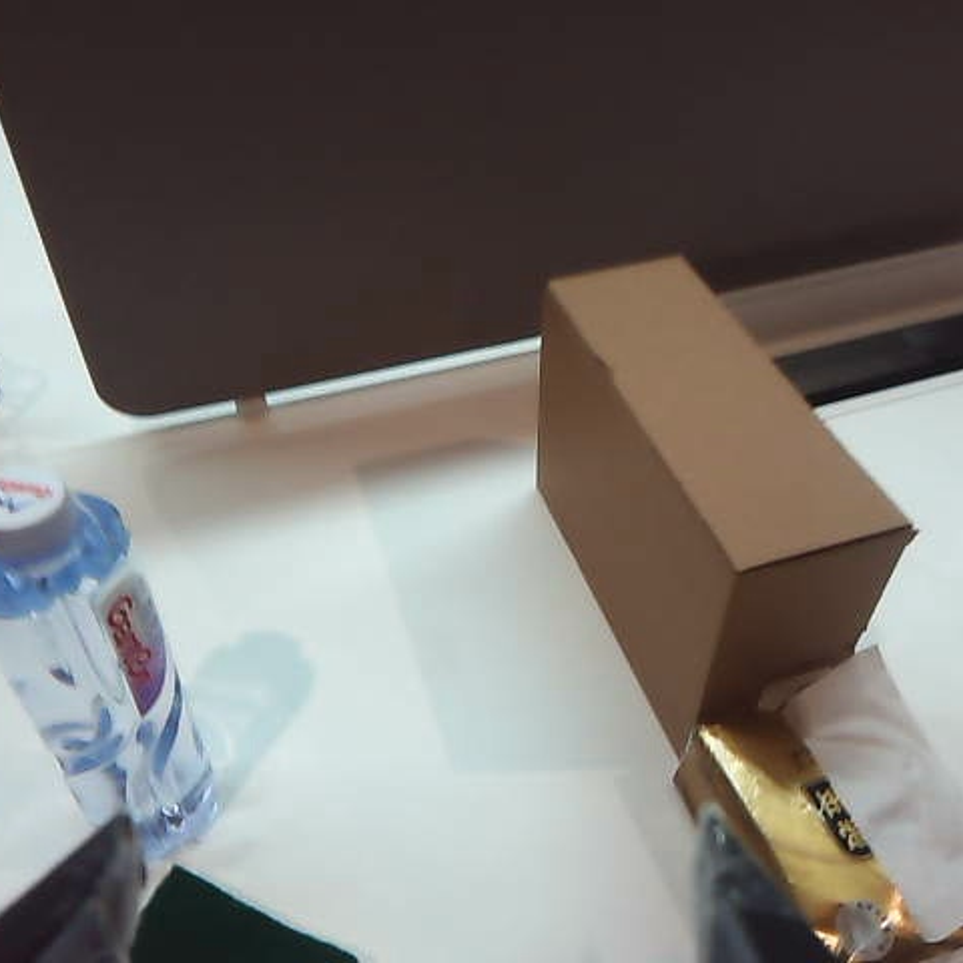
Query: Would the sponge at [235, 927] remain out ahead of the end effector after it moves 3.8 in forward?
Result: Yes
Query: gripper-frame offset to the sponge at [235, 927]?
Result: Move the gripper 11.5 cm left, 30.3 cm down and 20.3 cm forward.
